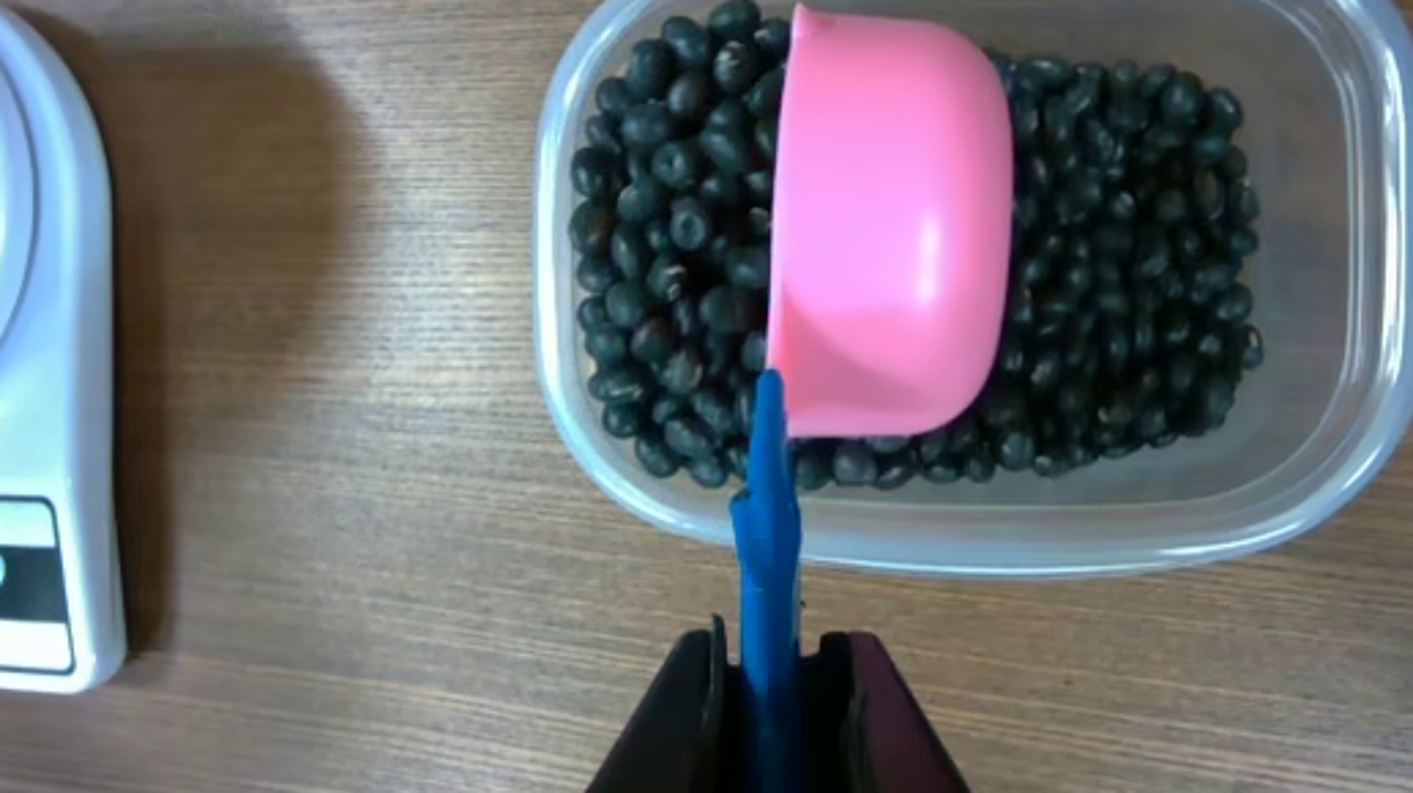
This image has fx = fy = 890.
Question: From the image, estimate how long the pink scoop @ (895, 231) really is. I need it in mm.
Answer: I make the pink scoop @ (895, 231) about 69 millimetres.

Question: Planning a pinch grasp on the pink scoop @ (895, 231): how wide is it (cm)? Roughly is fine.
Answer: Somewhere near 4 centimetres.

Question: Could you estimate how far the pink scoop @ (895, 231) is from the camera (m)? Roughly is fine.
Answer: Somewhere near 0.14 metres.

